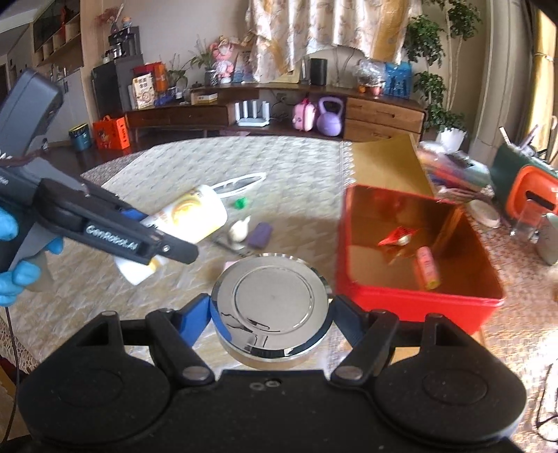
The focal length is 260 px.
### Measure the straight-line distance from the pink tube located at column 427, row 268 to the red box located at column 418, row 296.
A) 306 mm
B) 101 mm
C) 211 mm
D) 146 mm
B

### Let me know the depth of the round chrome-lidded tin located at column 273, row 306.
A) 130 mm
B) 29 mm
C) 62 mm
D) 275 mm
A

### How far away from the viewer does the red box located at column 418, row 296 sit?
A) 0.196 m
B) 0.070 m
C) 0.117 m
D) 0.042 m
A

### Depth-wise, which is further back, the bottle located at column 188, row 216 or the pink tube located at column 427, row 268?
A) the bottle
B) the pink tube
B

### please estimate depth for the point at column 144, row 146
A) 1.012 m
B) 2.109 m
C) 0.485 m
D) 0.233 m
B

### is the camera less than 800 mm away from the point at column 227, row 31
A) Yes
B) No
B

